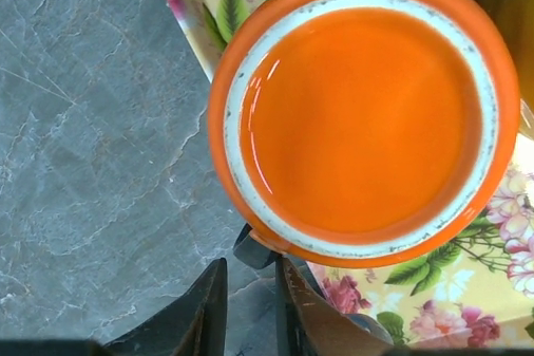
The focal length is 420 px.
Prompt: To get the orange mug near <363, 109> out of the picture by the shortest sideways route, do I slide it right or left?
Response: Right

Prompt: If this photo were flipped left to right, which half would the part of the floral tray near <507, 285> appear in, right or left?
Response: Left

